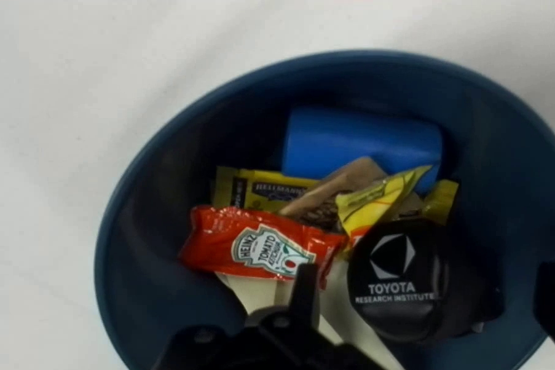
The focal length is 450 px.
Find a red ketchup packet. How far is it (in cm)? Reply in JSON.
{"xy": [246, 243], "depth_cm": 17.8}
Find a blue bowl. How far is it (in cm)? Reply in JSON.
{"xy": [517, 219], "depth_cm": 18.3}
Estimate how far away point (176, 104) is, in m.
0.182
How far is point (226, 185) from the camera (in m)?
0.181
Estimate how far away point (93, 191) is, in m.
0.197
